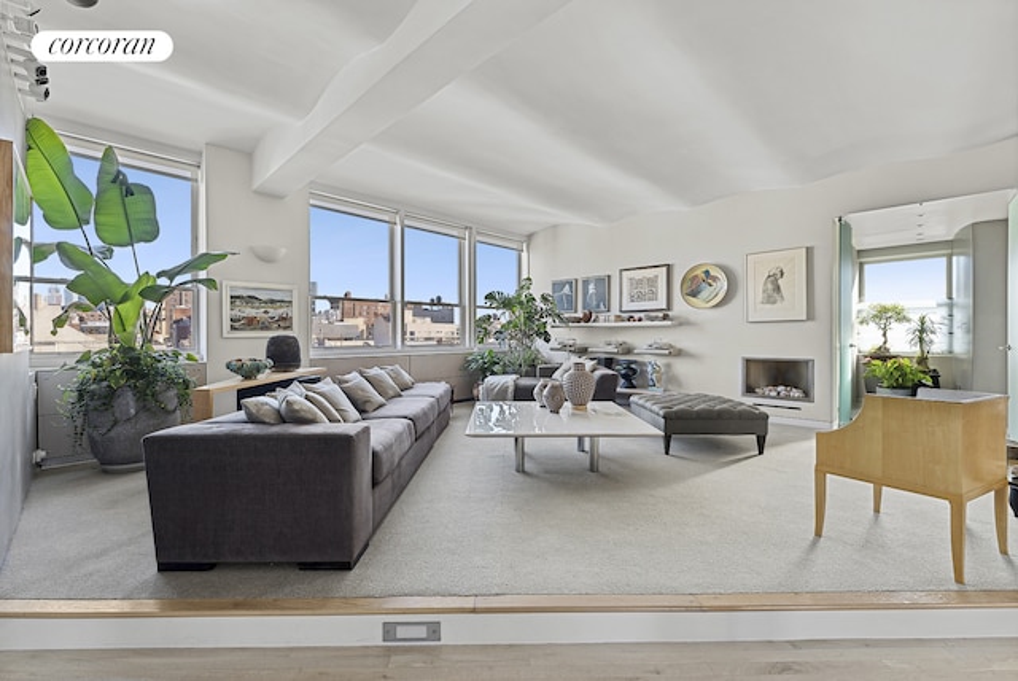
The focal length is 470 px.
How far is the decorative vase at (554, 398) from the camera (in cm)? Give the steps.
Edge pixels: (554, 379), (554, 413)
Physical span ≈ 27.1 cm
Apparent span = 413 - 379 = 34 px
Distance = focal length · physical span / apparent span = 470 · 27.1 / 34 = 374.6 cm
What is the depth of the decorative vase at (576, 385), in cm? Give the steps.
Edge pixels: (578, 360), (578, 410)
Physical span ≈ 41.0 cm
Apparent span = 410 - 360 = 50 px
Distance = focal length · physical span / apparent span = 470 · 41.0 / 50 = 385.4 cm
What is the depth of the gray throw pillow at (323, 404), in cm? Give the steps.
Edge pixels: (306, 390), (340, 422)
Physical span ≈ 26.6 cm
Apparent span = √((340 - 306)² + (422 - 390)²) = 47 px
Distance = focal length · physical span / apparent span = 470 · 26.6 / 47 = 266.0 cm
